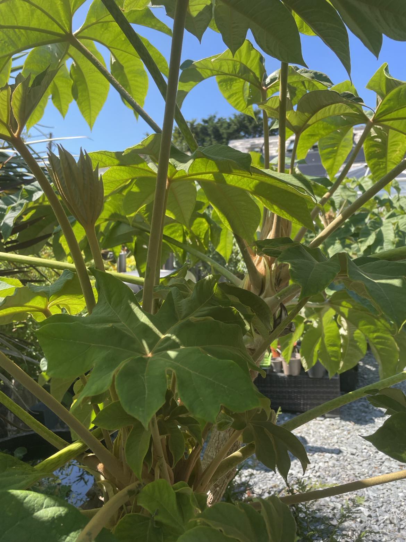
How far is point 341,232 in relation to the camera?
2555mm

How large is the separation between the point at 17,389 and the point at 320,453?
1.78m

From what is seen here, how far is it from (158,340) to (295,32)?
39cm

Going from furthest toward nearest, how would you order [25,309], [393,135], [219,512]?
[393,135] → [25,309] → [219,512]

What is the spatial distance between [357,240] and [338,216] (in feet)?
6.56

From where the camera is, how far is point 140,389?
34cm

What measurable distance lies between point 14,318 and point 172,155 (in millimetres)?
371

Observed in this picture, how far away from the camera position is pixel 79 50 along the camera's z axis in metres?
0.73

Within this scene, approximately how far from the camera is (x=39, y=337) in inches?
14.4

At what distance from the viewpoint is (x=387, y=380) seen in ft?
2.01

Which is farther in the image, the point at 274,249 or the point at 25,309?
the point at 25,309

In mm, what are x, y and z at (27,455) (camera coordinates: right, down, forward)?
(-618, 649, 1503)

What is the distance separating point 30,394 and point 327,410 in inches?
81.7

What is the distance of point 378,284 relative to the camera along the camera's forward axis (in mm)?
446

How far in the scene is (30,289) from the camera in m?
0.59

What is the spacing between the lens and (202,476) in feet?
1.90

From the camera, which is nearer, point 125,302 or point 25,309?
point 125,302

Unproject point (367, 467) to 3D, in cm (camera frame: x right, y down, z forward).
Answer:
(94, 112, 244)

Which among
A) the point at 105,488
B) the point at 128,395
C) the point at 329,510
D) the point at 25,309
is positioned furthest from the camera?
the point at 329,510

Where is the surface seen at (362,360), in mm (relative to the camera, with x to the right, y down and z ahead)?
(1592, 892, 4266)

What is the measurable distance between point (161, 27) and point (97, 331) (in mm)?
747

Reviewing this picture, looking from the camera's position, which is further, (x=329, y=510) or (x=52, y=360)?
(x=329, y=510)

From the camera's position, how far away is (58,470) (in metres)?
2.02
